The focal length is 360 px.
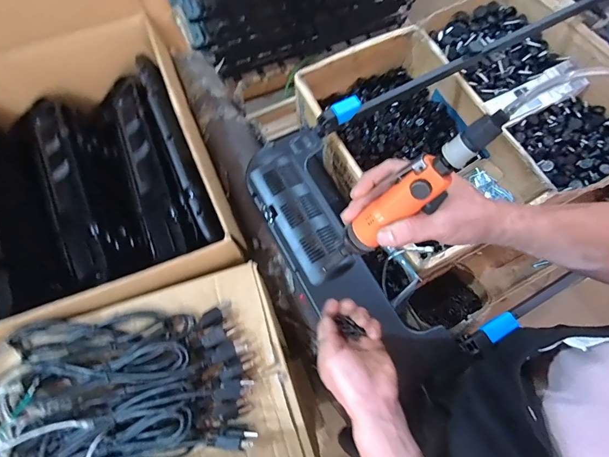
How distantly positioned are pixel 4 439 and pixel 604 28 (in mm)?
1476

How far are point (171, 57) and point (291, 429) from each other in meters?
0.785

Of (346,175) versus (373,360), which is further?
(346,175)

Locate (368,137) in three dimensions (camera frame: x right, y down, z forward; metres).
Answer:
(0.157, -0.222, 0.861)

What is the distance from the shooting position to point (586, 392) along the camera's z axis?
29.0cm

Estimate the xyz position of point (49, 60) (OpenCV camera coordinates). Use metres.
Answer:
(-0.519, -0.342, 0.750)

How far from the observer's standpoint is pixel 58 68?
0.772m

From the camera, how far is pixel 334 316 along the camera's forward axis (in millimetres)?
498

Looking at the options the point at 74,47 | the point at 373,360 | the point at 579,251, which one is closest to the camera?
the point at 579,251

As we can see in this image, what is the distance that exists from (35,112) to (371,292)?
2.711 feet

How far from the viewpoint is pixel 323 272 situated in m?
0.593

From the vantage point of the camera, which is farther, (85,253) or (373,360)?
(85,253)

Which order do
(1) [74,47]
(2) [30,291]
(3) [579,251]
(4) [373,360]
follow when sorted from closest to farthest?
1. (3) [579,251]
2. (4) [373,360]
3. (2) [30,291]
4. (1) [74,47]

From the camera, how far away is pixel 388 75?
943mm

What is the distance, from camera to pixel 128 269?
72.6 centimetres

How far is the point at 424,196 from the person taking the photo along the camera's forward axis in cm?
33.4

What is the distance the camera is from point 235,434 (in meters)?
0.487

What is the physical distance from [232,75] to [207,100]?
3.617 ft

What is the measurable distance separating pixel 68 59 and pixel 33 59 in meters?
0.059

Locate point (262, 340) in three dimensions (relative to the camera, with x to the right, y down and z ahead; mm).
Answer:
(-65, 175, 558)

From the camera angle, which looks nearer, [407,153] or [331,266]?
[331,266]

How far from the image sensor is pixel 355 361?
0.437 metres

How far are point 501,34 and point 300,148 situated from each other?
0.739 m
